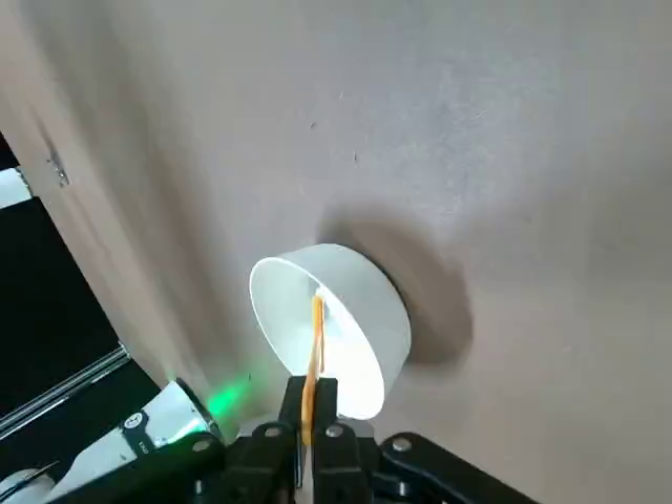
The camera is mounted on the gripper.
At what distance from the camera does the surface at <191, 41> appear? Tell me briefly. Looks like 281 mm.
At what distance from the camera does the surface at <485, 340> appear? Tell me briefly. Looks like 216 mm.
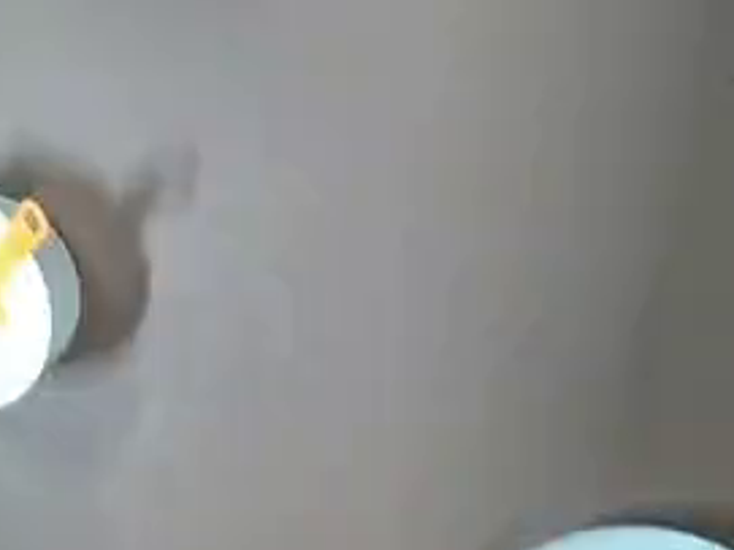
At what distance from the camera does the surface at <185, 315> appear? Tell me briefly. Looks like 562 mm.
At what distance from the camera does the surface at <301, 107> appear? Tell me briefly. Looks like 518 mm.
